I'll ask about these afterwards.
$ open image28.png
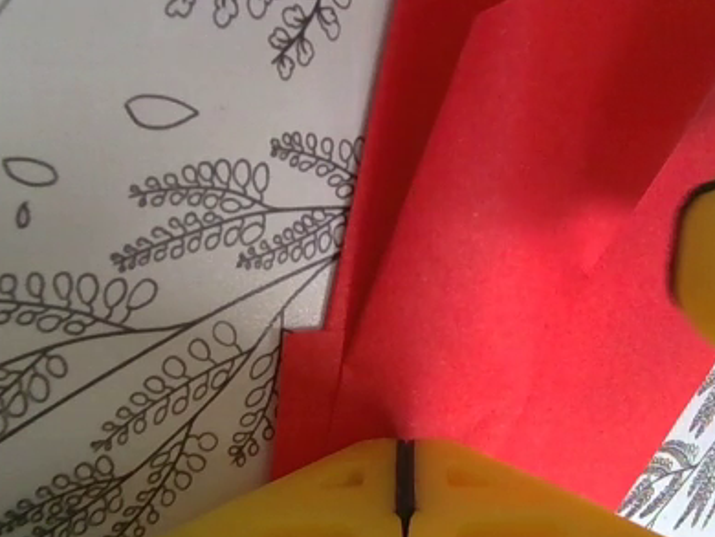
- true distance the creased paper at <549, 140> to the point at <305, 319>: 4.5 centimeters.
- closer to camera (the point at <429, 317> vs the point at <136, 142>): The point at <136, 142>.
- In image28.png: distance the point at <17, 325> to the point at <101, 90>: 2.3 centimeters.
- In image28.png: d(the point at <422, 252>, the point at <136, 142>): 3.9 centimeters.
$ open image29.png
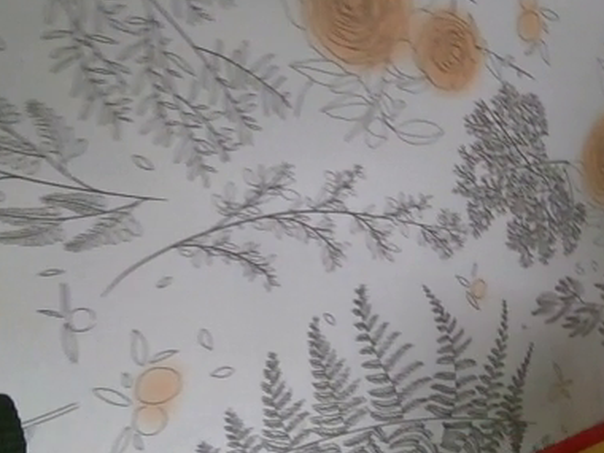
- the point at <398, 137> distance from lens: 20.7 centimeters.
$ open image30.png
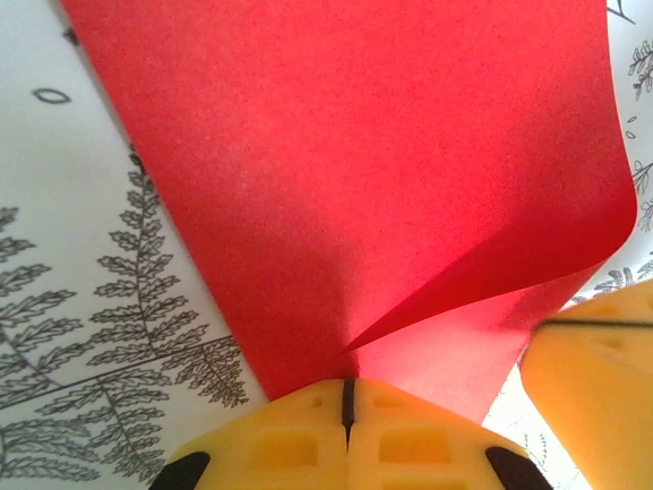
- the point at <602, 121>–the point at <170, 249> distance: 10.3 centimeters.
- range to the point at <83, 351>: 6.3 centimeters.
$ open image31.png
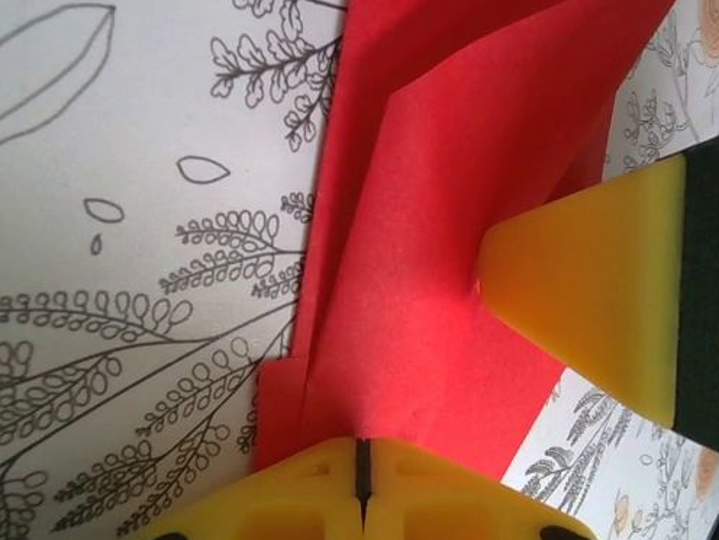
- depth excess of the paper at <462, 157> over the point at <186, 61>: 3.3 centimeters.
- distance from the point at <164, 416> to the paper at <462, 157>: 6.4 centimeters.
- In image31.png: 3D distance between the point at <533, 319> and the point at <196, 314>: 5.2 centimeters.
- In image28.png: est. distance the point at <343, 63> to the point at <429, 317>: 3.5 centimeters.
